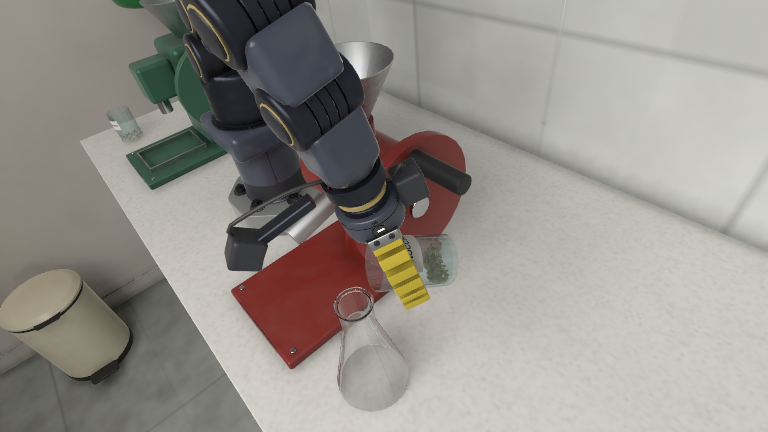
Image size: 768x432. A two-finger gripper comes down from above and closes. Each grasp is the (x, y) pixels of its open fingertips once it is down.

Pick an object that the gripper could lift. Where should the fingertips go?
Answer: [[331, 341], [391, 323]]

